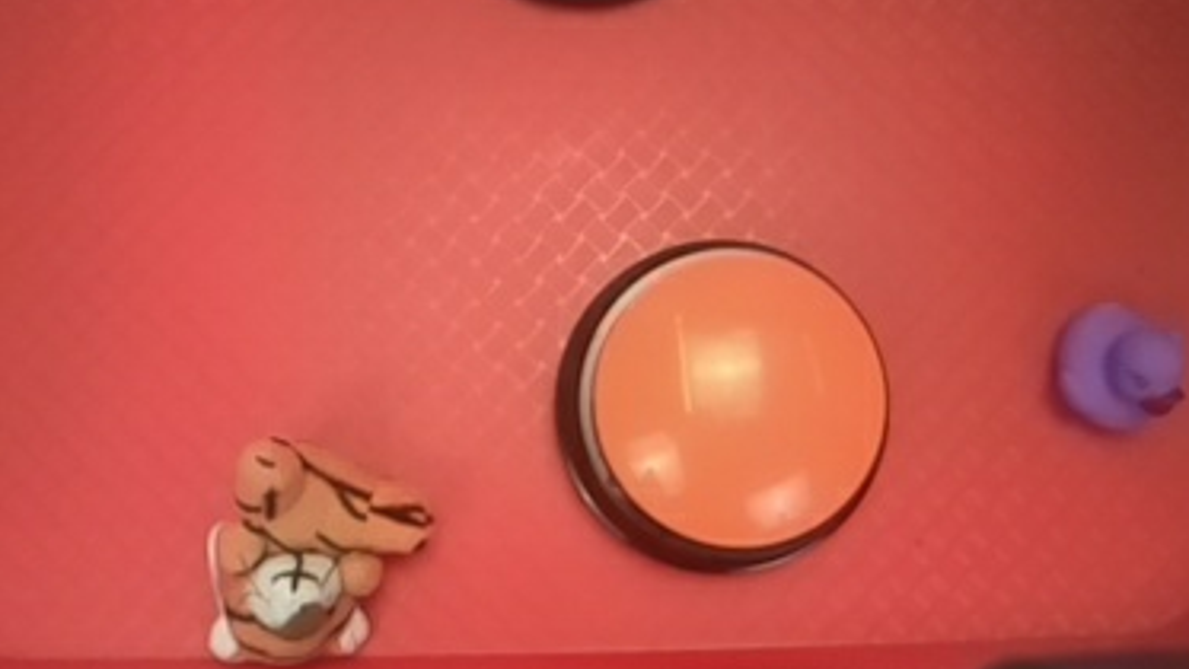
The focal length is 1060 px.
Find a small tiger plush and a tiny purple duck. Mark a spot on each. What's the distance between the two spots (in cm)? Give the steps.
Small tiger plush: at (310, 552), depth ≈ 26.6 cm
Tiny purple duck: at (1120, 367), depth ≈ 27.7 cm
Gap across the image ≈ 21.9 cm
Depth gap = 27.7 - 26.6 = 1.1 cm
Distance = √(gap across the image² + depth gap²) = √(21.9² + 1.1²) = 21.9 cm
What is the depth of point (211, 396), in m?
0.285
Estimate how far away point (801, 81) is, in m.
0.294
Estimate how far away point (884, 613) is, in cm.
28.4
